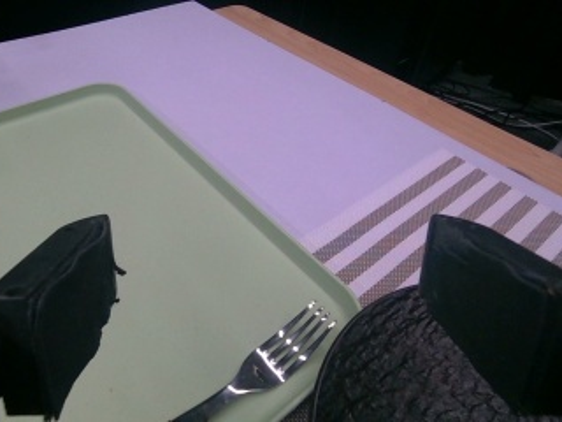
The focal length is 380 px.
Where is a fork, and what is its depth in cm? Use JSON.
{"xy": [278, 357], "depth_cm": 22.4}
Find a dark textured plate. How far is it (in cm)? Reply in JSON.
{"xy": [397, 373], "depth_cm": 21.0}
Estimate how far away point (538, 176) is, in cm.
36.7
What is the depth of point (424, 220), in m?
0.310
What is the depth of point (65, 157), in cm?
35.1
